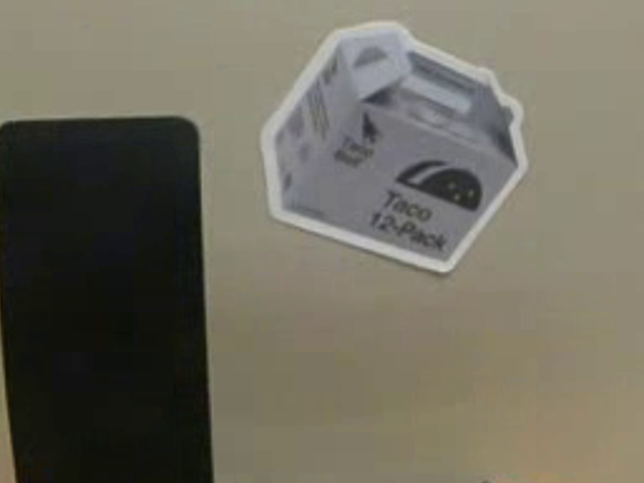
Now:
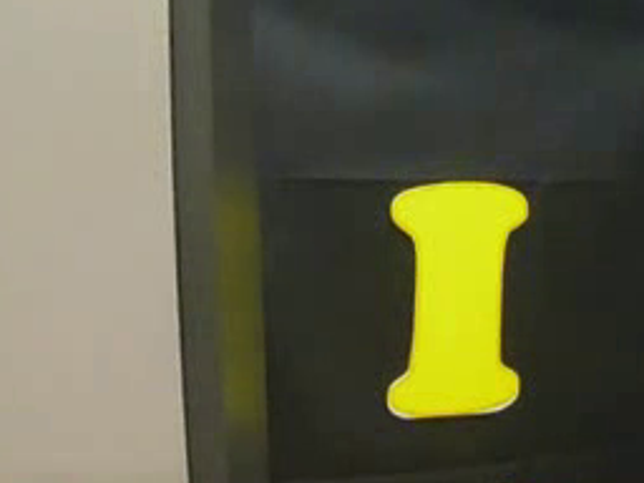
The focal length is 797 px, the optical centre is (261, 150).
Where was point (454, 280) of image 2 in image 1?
out of view
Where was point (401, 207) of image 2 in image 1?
out of view
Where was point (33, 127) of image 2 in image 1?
out of view
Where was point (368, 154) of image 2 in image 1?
hidden
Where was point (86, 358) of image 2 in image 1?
out of view
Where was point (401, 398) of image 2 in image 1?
out of view
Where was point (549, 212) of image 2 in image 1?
out of view
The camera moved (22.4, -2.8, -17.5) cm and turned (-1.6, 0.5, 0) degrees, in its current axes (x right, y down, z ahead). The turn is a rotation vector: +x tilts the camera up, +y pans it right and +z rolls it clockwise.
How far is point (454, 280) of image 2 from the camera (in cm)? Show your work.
In image 1: out of view, so can't triangulate
Depth by eye ~ 88.7 cm
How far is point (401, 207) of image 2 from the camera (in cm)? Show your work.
In image 1: out of view, so can't triangulate
Depth by eye ~ 89.0 cm
